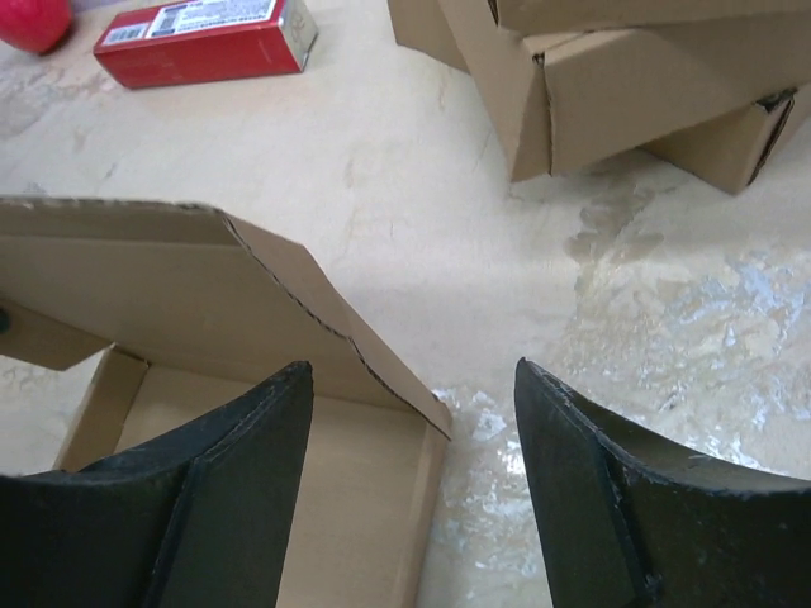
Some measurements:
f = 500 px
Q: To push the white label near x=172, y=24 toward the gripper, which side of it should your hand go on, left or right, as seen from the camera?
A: left
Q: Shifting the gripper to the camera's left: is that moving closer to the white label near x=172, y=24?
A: yes
